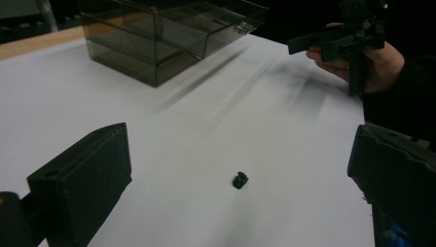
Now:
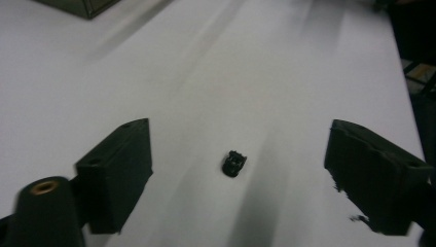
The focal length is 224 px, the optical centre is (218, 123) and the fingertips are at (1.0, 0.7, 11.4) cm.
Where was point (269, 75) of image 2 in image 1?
[269, 132]
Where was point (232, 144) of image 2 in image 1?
[240, 168]
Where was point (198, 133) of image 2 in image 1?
[219, 160]
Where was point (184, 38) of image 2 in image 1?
[214, 104]
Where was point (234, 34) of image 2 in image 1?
[247, 104]
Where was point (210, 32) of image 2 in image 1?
[231, 101]
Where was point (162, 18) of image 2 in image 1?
[200, 89]
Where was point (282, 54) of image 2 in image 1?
[278, 119]
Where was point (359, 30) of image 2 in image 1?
[336, 108]
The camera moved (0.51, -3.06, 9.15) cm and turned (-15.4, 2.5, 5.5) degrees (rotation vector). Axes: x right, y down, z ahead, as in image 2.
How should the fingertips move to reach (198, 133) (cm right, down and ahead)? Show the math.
Same point in image 1: (219, 160)
Lens distortion: small
With the camera's turn undone = (219, 160) rotated by (15.4, -2.5, -5.5) degrees = (210, 100)
Disparity in y = 100 - 133 = -33 px
Pixels from centre = 100 - 123 = -23 px
Depth = (focal length * move down - pixels from centre * move ahead) / disparity = (224 * (-3.06) - (-23) * 9.15) / (-33) = (-685.44 - (-210.45)) / (-33) = -474.99 / (-33) = 14.4 cm
Right of the camera = (x - centre x) * depth / focal length = (198 - 218) * 14.4 / 224 = -1.3 cm
Down from the camera = (y - centre y) * depth / focal length = (133 - 123) * 14.4 / 224 = 0.6 cm
Offset = (right, down, depth) - fingertips = (-1.3, 0.6, 14.4) - (1.0, 0.7, 11.4) = (-2.3, -0.1, 3.0) cm
Between the fingers? no
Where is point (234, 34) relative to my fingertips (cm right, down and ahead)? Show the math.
Same point in image 1: (247, 104)
Lens distortion: small
With the camera's turn undone = (247, 104) rotated by (15.4, -2.5, -5.5) degrees = (234, 38)
Disparity in y = 38 - 34 = 4 px, too small to triangulate
Depth by eye: about 22.2 cm
Right of the camera = (x - centre x) * depth / focal length = (234 - 218) * 22.2 / 224 = 1.6 cm
Down from the camera = (y - centre y) * depth / focal length = (34 - 123) * 22.2 / 224 = -8.8 cm
Offset = (right, down, depth) - fingertips = (1.6, -8.8, 22.2) - (1.0, 0.7, 11.4) = (0.6, -9.5, 10.8) cm
Between the fingers? no
